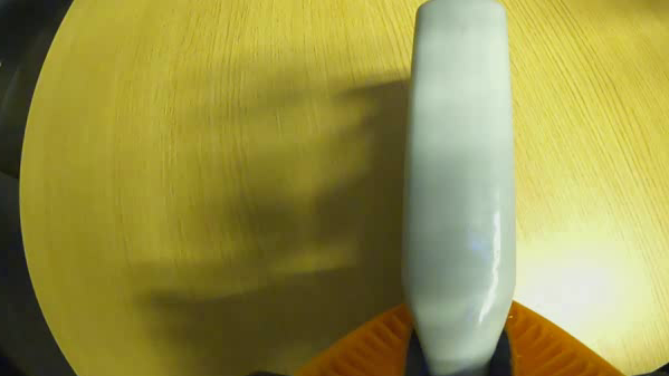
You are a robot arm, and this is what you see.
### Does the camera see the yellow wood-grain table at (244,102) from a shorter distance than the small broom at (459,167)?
Nope.

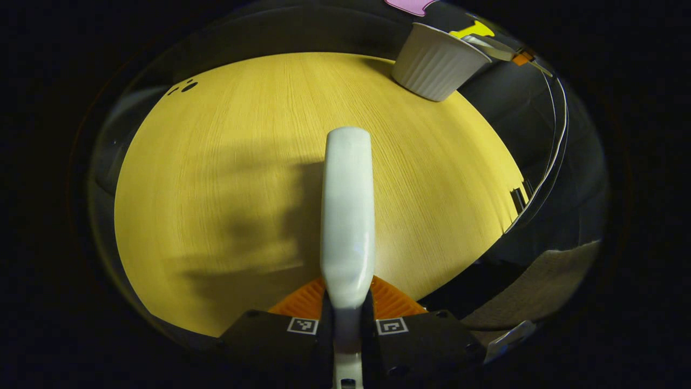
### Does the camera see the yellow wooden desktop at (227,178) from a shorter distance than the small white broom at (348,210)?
Nope.

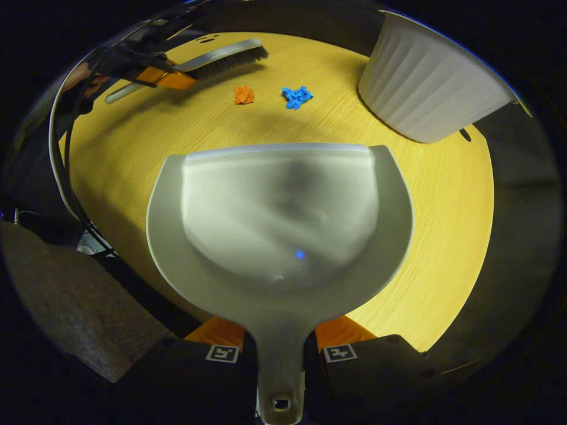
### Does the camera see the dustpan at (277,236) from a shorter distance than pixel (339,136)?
Yep.

